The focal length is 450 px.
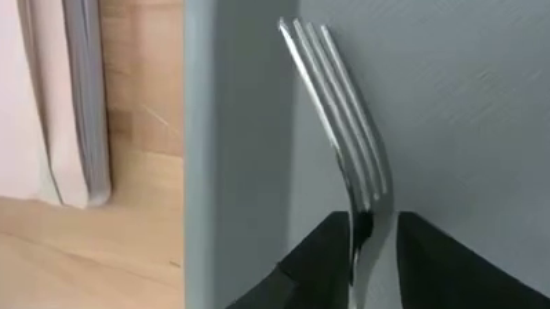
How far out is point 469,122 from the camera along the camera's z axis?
101mm

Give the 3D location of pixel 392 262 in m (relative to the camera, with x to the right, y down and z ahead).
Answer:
(0.031, 0.028, 0.113)

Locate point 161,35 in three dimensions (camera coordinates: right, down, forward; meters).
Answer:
(-0.035, -0.037, 0.145)

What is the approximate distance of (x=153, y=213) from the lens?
0.160 m

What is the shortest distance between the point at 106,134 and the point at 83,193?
0.072ft

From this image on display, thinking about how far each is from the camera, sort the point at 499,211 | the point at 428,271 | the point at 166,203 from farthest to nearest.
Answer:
1. the point at 166,203
2. the point at 499,211
3. the point at 428,271

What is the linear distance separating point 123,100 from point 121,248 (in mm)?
55

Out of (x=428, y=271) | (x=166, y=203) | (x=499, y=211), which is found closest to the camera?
(x=428, y=271)

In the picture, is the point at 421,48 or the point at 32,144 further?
the point at 32,144

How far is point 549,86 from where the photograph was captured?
0.300ft

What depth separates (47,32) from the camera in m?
0.155

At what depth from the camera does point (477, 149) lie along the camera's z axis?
101 mm

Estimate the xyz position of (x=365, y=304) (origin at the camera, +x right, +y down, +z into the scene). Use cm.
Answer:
(2.5, 4.0, 11.8)

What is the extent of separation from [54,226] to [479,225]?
0.163 meters

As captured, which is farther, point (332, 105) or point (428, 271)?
point (332, 105)

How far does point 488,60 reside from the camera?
97 mm

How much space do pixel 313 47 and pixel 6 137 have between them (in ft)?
0.411

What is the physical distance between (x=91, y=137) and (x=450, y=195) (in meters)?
0.119

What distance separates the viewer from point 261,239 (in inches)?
4.88

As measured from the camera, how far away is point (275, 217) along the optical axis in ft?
0.409

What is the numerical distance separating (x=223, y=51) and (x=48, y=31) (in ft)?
0.255

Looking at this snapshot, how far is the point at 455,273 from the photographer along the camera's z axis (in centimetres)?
6.9

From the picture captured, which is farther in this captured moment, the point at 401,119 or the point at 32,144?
the point at 32,144
